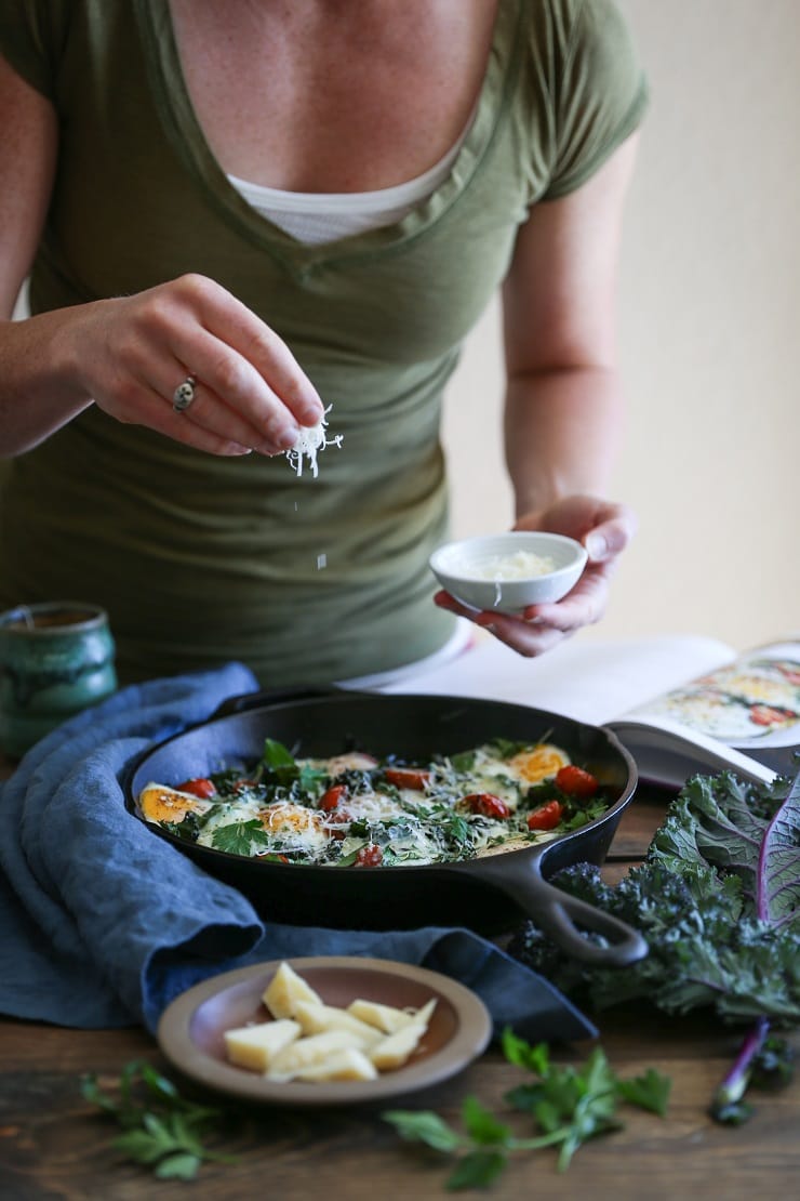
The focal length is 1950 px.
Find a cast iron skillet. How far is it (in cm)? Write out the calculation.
Location: (407, 885)
Edges: (144, 755), (601, 860)
Apparent span = √((601 - 144)² + (860 - 755)²) = 469 px
True span ≈ 23.8 cm
Distance = focal length · true span / apparent span = 1950 · 23.8 / 469 = 99.0 cm
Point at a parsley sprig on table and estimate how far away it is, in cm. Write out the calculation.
Location: (544, 1101)
Edges: (404, 1137), (666, 1078)
Apparent span = √((666 - 404)² + (1137 - 1078)²) = 269 px
True span ≈ 11.4 cm
Distance = focal length · true span / apparent span = 1950 · 11.4 / 269 = 82.6 cm
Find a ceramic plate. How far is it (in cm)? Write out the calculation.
Location: (333, 987)
Edges: (159, 1033), (490, 1021)
Apparent span = √((490 - 159)² + (1033 - 1021)²) = 331 px
True span ≈ 14.6 cm
Distance = focal length · true span / apparent span = 1950 · 14.6 / 331 = 86.0 cm
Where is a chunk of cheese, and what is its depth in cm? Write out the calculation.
Location: (310, 1052)
Edges: (269, 1070), (357, 1034)
Apparent span = √((357 - 269)² + (1070 - 1034)²) = 95 px
True span ≈ 4.1 cm
Distance = focal length · true span / apparent span = 1950 · 4.1 / 95 = 84.2 cm
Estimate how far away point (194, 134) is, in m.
1.271
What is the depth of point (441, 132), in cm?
134.5
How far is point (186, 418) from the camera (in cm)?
103.2
